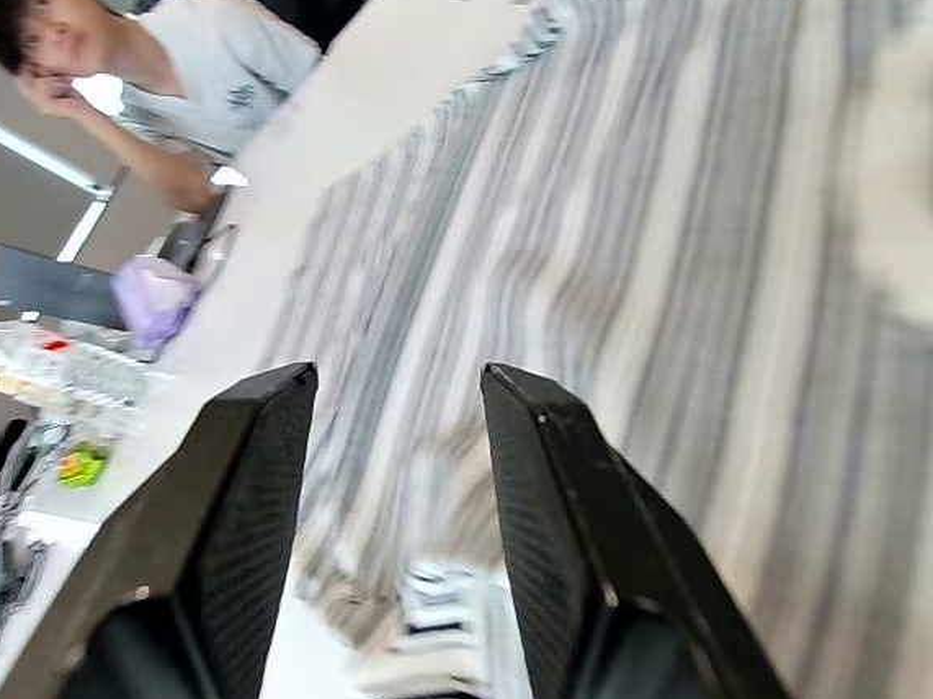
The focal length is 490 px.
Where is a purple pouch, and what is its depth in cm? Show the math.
Location: (157, 294)
Opposite edges: (131, 331), (169, 263)
Size in the image = √((169 − 131)² + (331 − 263)²) = 78 px
Physical size ≈ 11.2 cm
Distance = focal length × physical size ÷ size in the image = 490 × 11.2 ÷ 78 = 70.4 cm
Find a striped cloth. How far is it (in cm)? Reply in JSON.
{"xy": [623, 213], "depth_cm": 20.3}
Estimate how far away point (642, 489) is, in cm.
6.2
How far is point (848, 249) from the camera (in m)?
0.137
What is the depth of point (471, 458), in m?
0.199
